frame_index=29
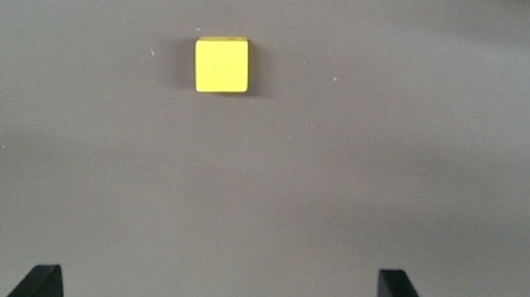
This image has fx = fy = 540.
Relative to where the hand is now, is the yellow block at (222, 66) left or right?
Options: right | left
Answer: left
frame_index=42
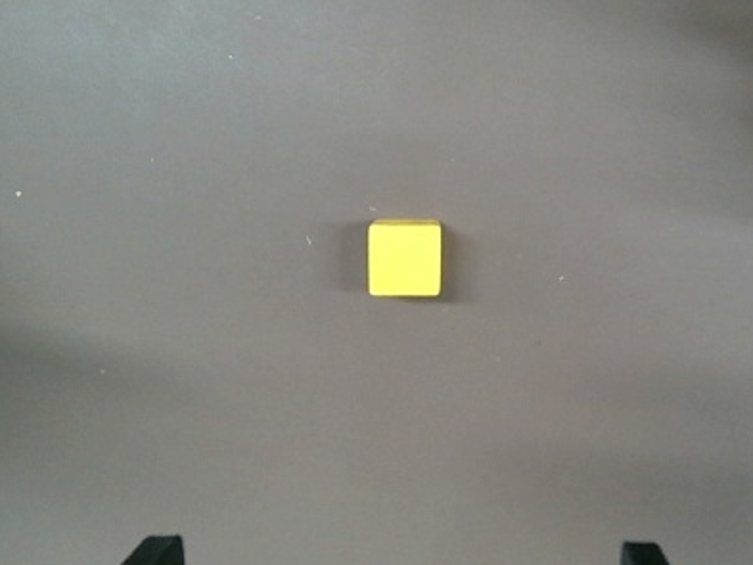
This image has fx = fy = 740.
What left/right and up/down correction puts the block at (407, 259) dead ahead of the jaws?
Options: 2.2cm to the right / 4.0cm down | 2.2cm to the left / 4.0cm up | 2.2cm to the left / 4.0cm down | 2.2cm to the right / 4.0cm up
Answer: 2.2cm to the left / 4.0cm up
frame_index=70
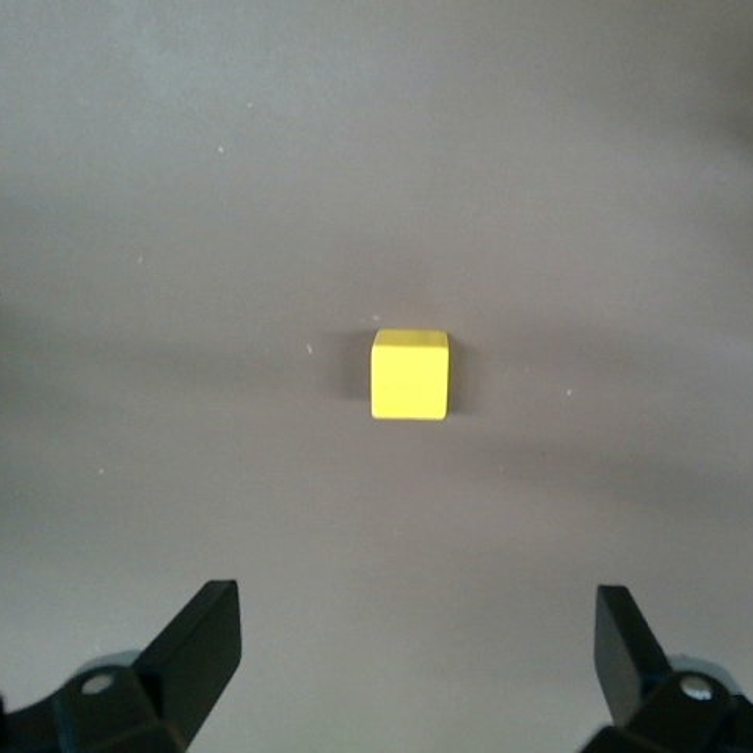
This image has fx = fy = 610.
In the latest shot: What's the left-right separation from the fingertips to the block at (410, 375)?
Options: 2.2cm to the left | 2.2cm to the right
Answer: 2.2cm to the left
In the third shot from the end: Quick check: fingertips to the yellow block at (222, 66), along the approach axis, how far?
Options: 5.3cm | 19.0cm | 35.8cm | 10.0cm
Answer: 35.8cm
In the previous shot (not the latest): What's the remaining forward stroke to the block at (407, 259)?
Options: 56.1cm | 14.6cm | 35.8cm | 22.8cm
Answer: 35.8cm
